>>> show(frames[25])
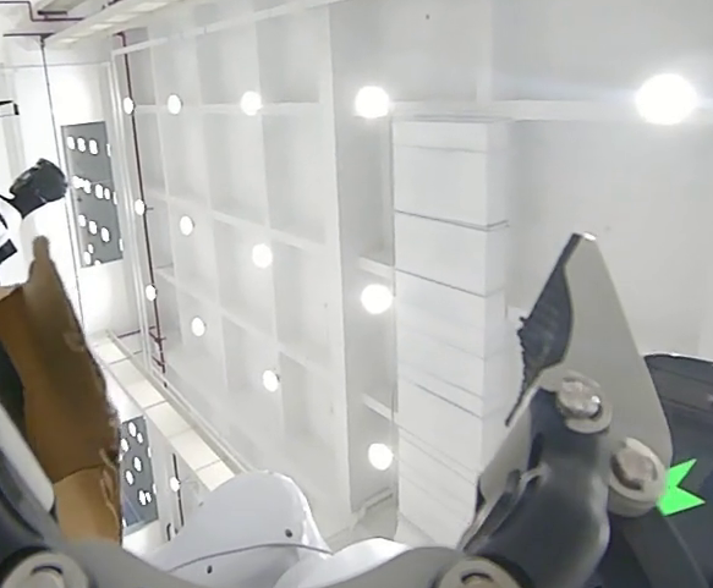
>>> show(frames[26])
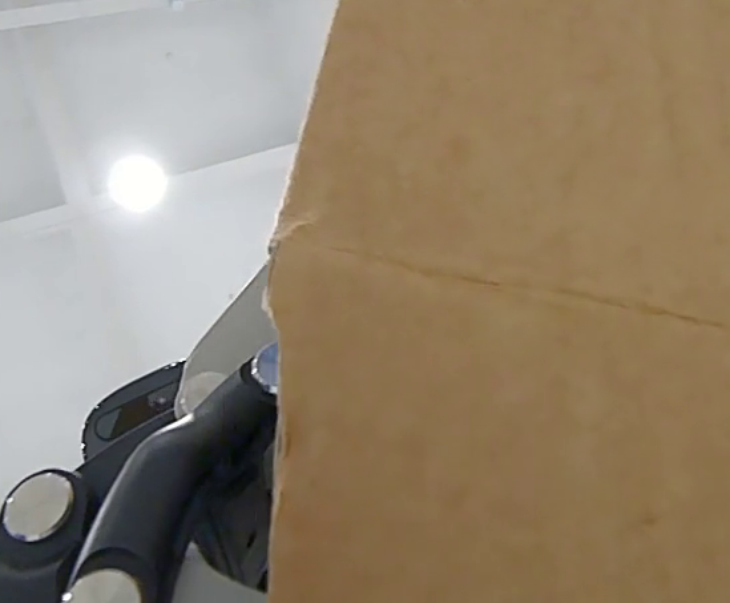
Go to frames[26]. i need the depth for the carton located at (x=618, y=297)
About 6 centimeters
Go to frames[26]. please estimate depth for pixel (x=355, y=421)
About 6 centimeters
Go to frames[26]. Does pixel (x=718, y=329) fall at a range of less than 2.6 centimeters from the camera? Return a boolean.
False
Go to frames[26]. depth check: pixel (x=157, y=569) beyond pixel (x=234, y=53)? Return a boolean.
False
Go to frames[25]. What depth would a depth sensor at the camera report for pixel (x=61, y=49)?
About 627 centimeters
